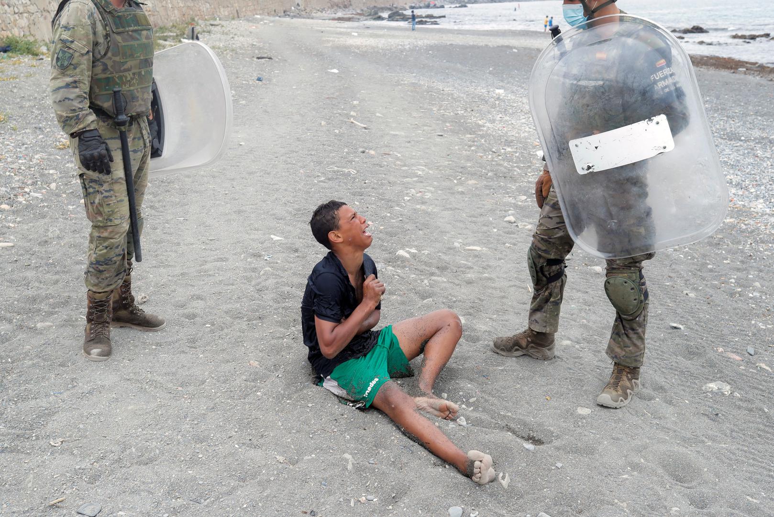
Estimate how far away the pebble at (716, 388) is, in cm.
349.2
